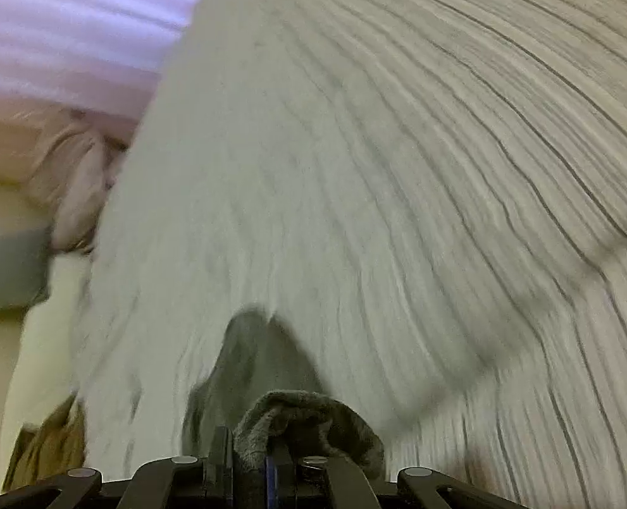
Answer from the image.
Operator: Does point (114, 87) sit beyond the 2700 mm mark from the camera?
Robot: No.
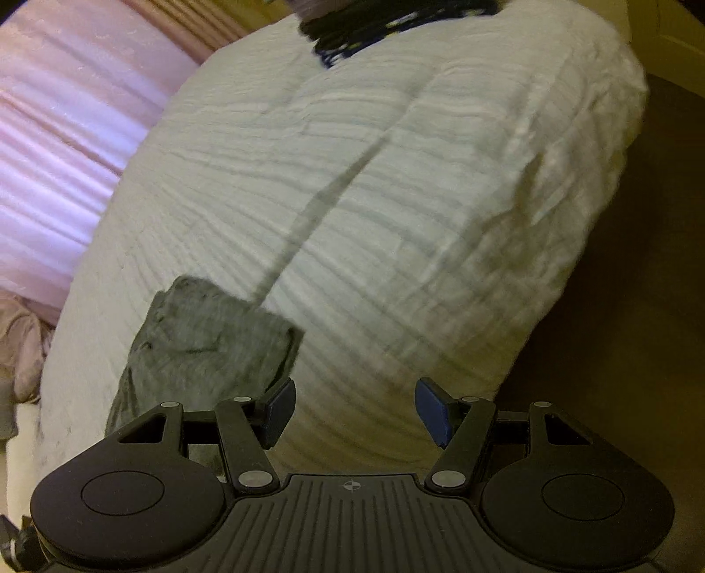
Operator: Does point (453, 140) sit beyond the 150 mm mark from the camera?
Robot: Yes.
